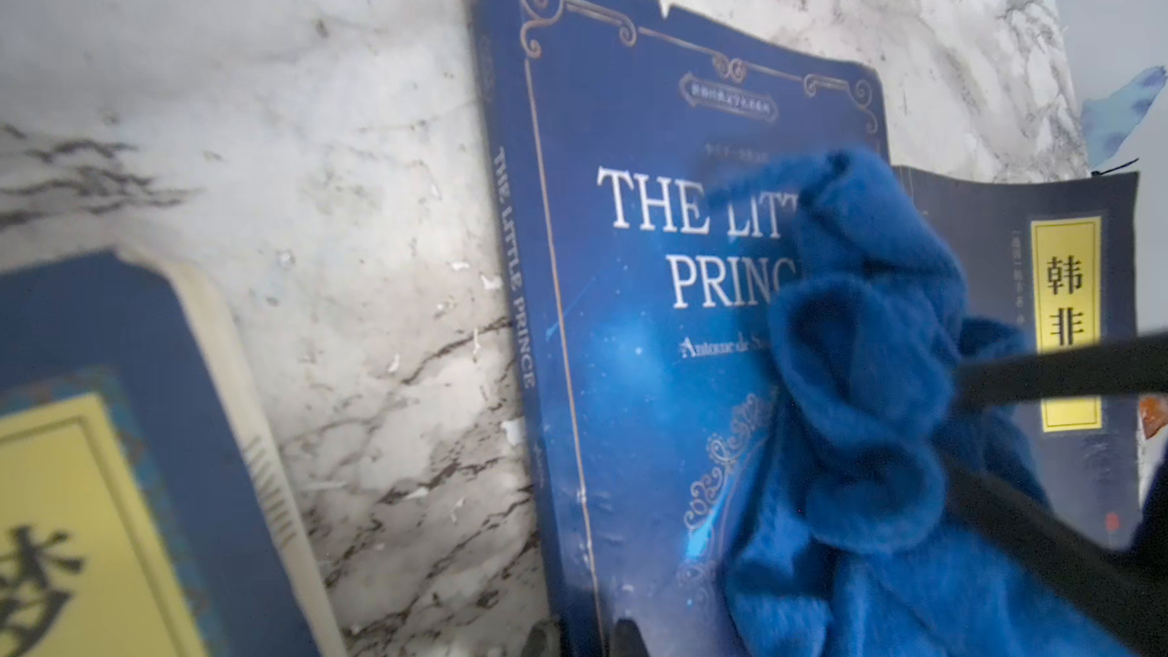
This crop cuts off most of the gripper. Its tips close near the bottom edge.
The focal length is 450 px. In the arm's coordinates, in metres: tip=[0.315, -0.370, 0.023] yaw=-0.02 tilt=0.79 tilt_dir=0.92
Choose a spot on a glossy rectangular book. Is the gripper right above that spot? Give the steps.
Glossy rectangular book: pixel (622, 395)
Where the gripper would land: (573, 636)
Offset right in the image ≈ 0.010 m
Offset up in the image ≈ 0.049 m
Image right, in the arm's axes = (cos(yaw), sin(yaw)) = (cos(-0.02), sin(-0.02)) = (1.000, -0.020)
Image up, in the arm's axes = (-sin(yaw), cos(yaw)) = (0.020, 1.000)
Move = offset right × image right + offset up × image up = 0.010 × (1.000, -0.020) + 0.049 × (0.020, 1.000) = (0.011, 0.049) m
Target = tip + move = (0.315, -0.370) + (0.011, 0.049) = (0.326, -0.321) m
Length of the move = √(0.011² + 0.049²) = 0.050 m
Lined up (within 0.02 m)? 0.050 ≥ 0.02, so no
